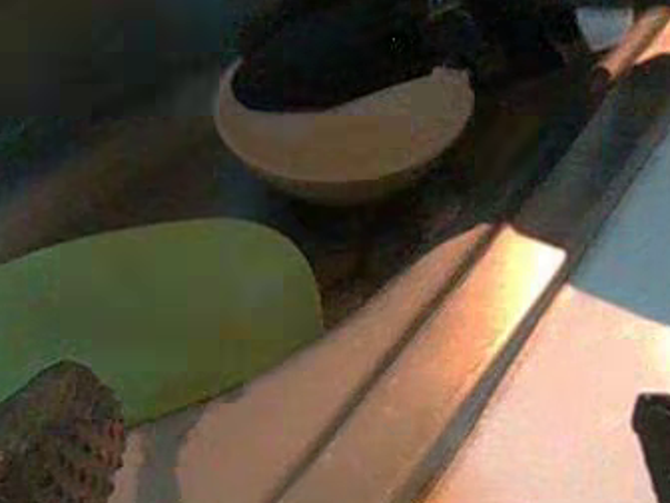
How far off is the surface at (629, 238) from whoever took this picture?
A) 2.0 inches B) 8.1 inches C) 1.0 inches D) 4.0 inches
B

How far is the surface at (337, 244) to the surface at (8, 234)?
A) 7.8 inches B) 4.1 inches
A

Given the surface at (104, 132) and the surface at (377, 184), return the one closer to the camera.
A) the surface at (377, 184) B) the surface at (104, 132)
A

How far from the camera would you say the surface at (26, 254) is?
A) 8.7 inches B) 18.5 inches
B

